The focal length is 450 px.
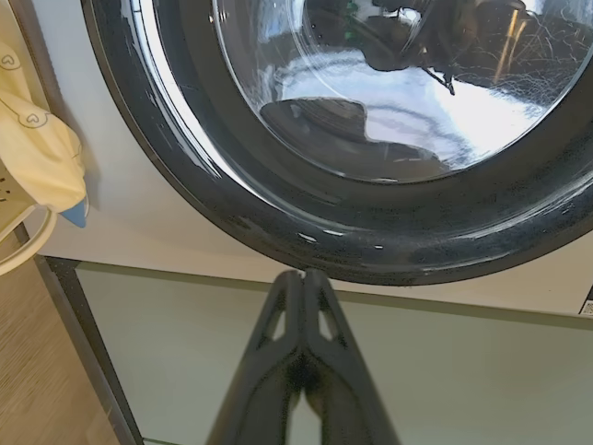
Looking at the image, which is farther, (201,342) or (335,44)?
(201,342)

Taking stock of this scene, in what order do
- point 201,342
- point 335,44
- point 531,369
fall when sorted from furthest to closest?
point 201,342 → point 531,369 → point 335,44

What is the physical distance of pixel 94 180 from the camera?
505mm

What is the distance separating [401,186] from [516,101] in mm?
119

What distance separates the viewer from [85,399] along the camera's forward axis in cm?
77.8

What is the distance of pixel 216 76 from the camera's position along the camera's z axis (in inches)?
15.57

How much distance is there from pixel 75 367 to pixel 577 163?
767mm

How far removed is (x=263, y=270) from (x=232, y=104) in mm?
200

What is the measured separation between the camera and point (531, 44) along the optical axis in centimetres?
34.4

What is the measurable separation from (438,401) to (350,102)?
1.328 feet

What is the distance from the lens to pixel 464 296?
0.471 meters

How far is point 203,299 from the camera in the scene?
0.573 m

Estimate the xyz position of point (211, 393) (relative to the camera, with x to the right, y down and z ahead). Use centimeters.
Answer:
(-13.0, 26.2, 68.9)

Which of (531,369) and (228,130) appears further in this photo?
(531,369)

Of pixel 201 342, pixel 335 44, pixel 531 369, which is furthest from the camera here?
pixel 201 342

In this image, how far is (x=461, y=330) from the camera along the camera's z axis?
0.501 m

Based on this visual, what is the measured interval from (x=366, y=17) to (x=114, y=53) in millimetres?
212

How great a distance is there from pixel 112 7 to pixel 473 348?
1.630 ft

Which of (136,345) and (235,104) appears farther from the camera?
(136,345)

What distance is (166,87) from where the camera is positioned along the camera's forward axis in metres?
0.391

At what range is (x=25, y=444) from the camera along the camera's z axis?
64.8 cm

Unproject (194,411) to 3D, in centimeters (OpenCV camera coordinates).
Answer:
(-16.4, 30.6, 72.9)

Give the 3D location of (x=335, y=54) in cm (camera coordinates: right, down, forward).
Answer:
(3.4, -14.4, 38.4)
